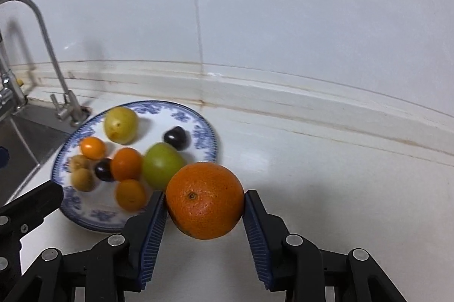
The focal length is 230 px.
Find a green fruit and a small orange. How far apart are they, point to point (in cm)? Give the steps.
Green fruit: at (162, 161), depth ~ 21.9 cm
Small orange: at (126, 164), depth ~ 23.1 cm
Gap across the image ~ 4.1 cm
Depth gap = 23.1 - 21.9 = 1.2 cm
Straight-line distance = sqrt(gap across the image**2 + depth gap**2) = sqrt(4.1**2 + 1.2**2) = 4.3 cm
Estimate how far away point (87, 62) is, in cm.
41.2
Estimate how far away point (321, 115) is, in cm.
29.9
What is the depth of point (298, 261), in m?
0.065
